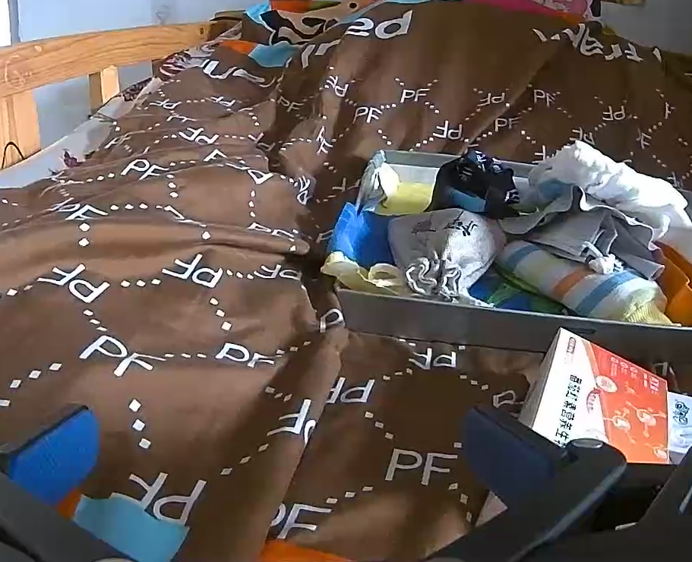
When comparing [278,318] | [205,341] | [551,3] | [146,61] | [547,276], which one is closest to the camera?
[205,341]

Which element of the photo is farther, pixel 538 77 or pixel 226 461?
pixel 538 77

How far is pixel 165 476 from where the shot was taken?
0.218m

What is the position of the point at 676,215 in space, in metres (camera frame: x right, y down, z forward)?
(0.261, -0.050, 0.390)

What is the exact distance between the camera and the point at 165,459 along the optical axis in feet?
0.739

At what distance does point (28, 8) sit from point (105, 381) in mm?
1487

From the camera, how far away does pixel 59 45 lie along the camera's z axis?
22.88 inches

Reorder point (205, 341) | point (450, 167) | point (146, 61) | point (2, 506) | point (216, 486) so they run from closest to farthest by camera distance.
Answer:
point (2, 506) → point (216, 486) → point (205, 341) → point (450, 167) → point (146, 61)

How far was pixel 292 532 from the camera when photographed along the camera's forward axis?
0.698 feet

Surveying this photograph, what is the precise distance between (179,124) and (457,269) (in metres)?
0.366

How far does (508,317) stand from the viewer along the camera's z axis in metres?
0.365

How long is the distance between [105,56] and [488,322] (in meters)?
0.622

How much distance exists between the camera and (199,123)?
588 mm

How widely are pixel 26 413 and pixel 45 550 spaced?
16.8 cm

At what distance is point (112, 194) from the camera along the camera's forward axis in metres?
0.339

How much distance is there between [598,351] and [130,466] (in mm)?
257

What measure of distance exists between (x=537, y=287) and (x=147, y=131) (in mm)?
424

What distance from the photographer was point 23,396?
0.664 ft

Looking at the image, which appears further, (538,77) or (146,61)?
(146,61)

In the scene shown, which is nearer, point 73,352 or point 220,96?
point 73,352

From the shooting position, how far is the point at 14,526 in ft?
0.199

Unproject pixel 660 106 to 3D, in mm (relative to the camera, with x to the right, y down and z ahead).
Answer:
(413, -221, 632)

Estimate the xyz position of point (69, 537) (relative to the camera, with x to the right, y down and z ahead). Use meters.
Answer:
(-0.035, 0.034, 0.062)
